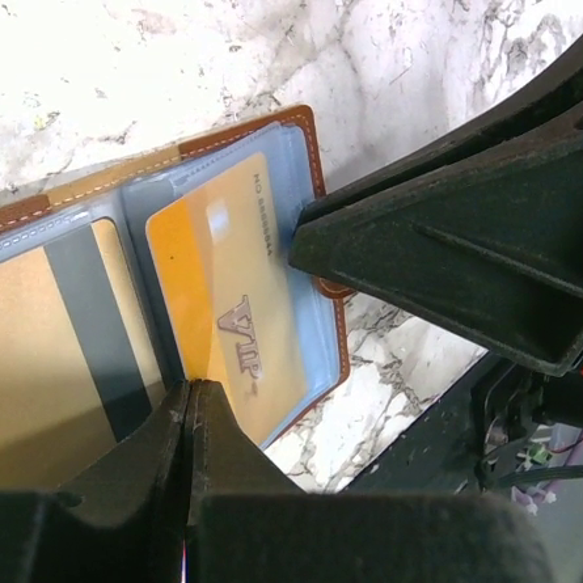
- Would a coin placed midway between the gold credit card at pixel [20, 347] and the tan credit card at pixel [212, 232] be on the left of the tan credit card at pixel [212, 232] in the photo?
- yes
- If you reflected this image in a mirror held along its side edge, would the reflection show the tan credit card at pixel [212, 232] to the right or left of the gold credit card at pixel [20, 347]?
- left
- If the screen darkens row by row starting at the bottom, which of the gold credit card at pixel [20, 347] or the tan credit card at pixel [212, 232] goes dark first?
- the gold credit card
